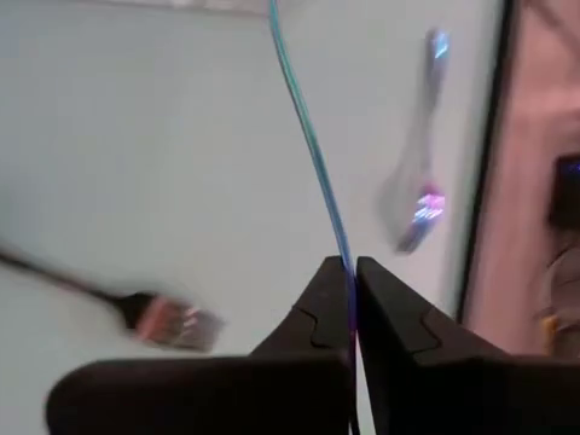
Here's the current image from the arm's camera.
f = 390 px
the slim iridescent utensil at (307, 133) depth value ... 10.9in
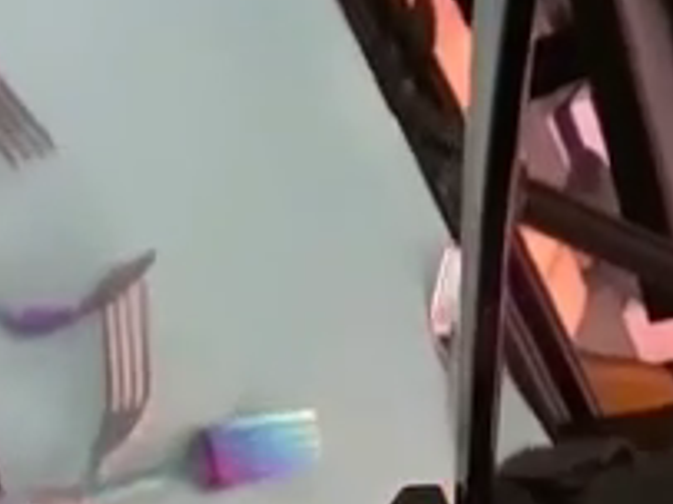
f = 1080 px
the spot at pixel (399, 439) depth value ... 20.9in
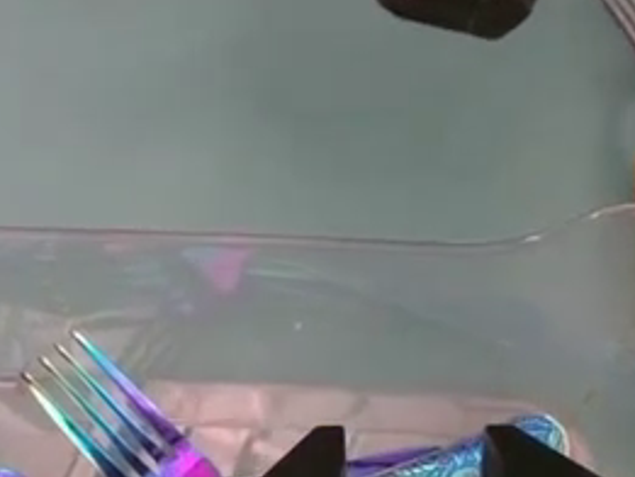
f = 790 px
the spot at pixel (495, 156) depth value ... 11.9in
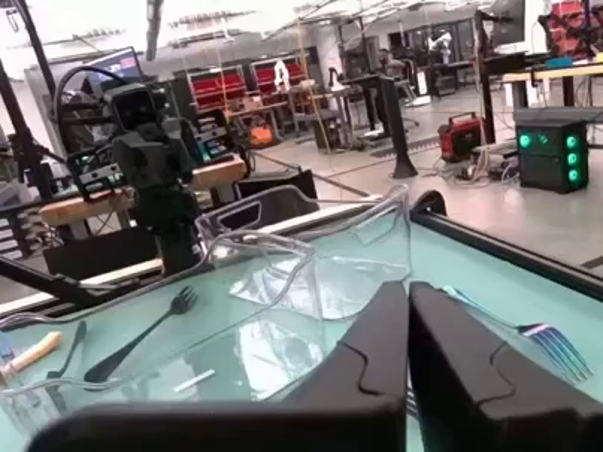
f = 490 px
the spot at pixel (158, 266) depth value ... 32.2in
